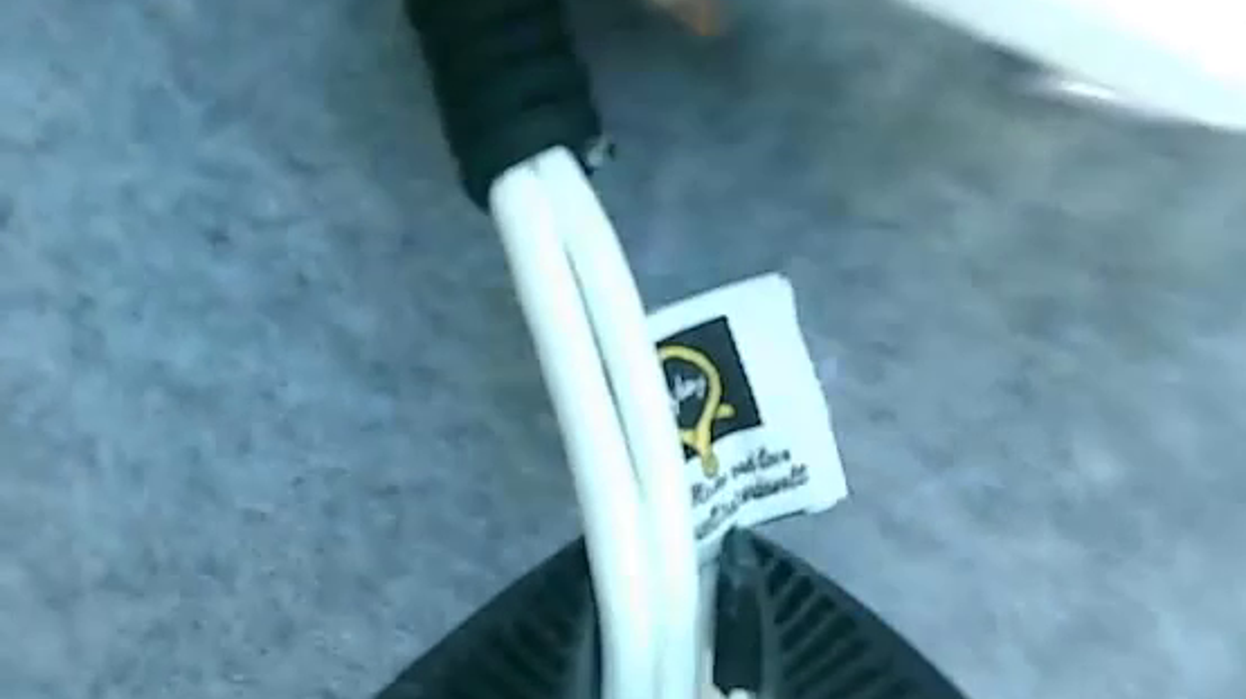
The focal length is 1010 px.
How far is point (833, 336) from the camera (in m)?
0.136
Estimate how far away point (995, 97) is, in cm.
12.8
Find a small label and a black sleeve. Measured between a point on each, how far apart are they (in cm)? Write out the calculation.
Small label: pixel (732, 410), depth ≈ 12.9 cm
Black sleeve: pixel (491, 34), depth ≈ 11.2 cm
Offset in the image plane ≈ 5.0 cm
Depth offset = 12.9 - 11.2 = 1.7 cm
Distance = sqrt(offset in the image plane^2 + depth offset^2) = sqrt(5.0^2 + 1.7^2) = 5.3 cm
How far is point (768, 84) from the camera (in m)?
0.128
